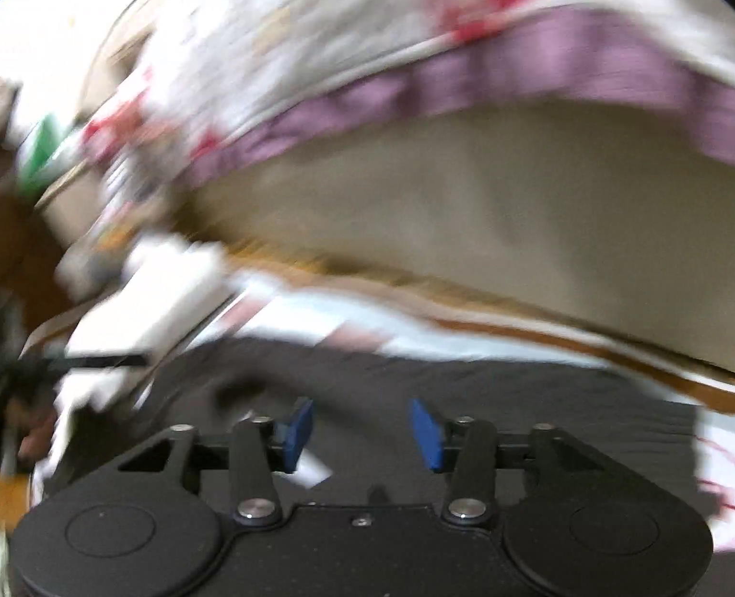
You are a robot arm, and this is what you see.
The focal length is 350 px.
[request] Please tell me the depth of the spot at pixel (390,59) as seen from the camera. In m, please. Leave out the unit.
[reply] 0.222
[request] Please tell me the depth of the spot at pixel (329,576) as seen from the camera. In m, please. Leave out the unit.
[reply] 0.040
[request] Please tell me the depth of the spot at pixel (278,56) as seen from the camera. In m, please. Leave out the unit.
[reply] 0.275
[request] Please tell me the depth of the spot at pixel (273,214) as seen from the camera. In m, please. Leave out the unit.
[reply] 0.523
[request] Please tell me the depth of the spot at pixel (557,458) as seen from the camera. In m, please. Leave out the unit.
[reply] 0.071
[request] Please tell me the depth of the spot at pixel (601,142) as seen from the camera. In m, please. Leave out the unit.
[reply] 0.165
